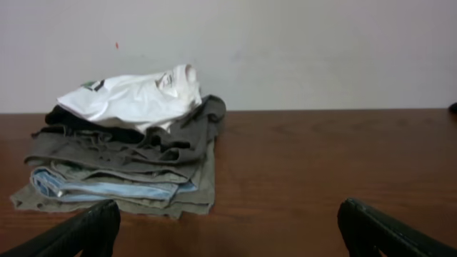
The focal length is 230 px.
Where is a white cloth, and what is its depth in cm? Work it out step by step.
Position in the image: (137, 103)
Edge pixels: (76, 114), (199, 92)
Apparent size = √((199 − 76)² + (114 − 92)²) = 125 px
True size ≈ 19.6 cm
Depth = focal length × true size ÷ apparent size = 230 × 19.6 ÷ 125 = 36.1 cm
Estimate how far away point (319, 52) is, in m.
0.577
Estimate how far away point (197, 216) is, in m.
0.324
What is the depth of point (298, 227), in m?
0.315
